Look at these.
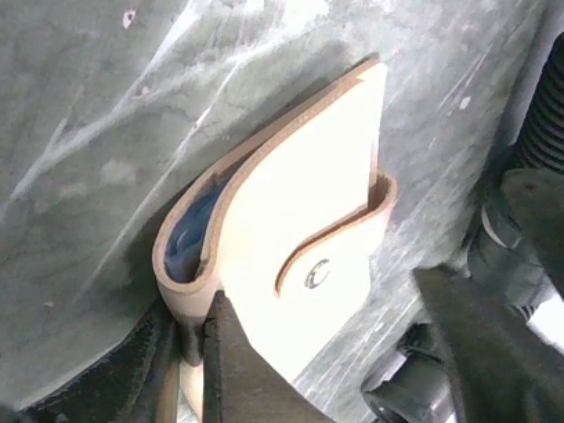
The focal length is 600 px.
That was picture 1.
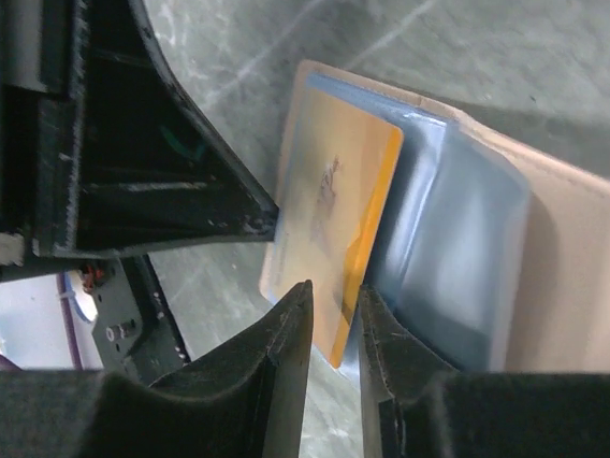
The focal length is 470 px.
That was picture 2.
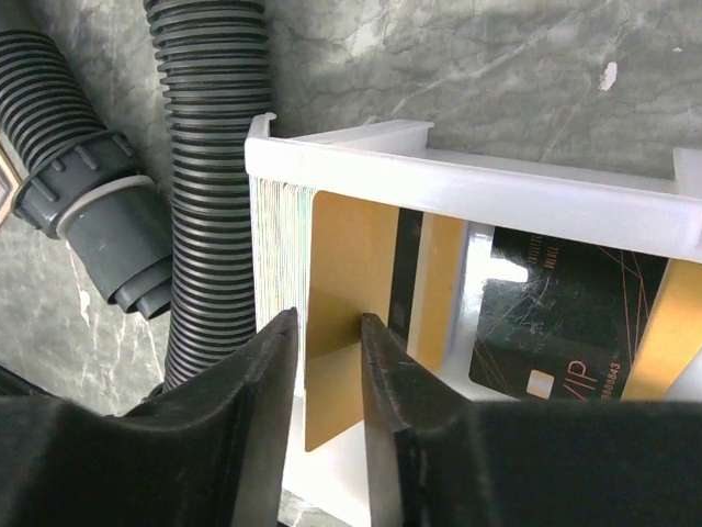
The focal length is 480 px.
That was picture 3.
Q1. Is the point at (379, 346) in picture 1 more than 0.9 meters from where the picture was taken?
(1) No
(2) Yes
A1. 1

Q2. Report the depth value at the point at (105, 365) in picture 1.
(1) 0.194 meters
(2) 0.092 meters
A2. 2

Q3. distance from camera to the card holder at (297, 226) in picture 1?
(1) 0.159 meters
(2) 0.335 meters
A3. 1

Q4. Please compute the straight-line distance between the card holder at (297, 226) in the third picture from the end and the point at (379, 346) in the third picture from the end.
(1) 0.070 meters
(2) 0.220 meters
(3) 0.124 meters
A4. 2

